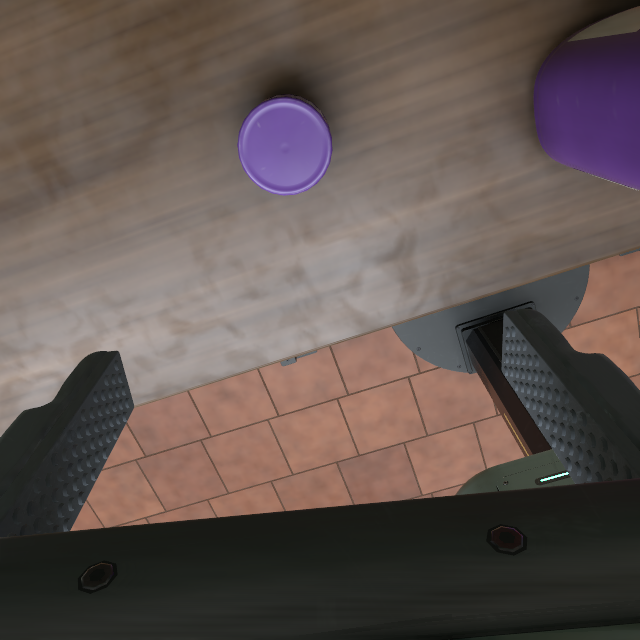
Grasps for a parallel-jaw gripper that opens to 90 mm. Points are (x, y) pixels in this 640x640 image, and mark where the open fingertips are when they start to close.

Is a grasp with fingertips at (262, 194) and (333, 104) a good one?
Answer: Yes

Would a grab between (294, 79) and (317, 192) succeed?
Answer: Yes

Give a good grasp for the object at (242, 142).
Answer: [[229, 117], [343, 165]]

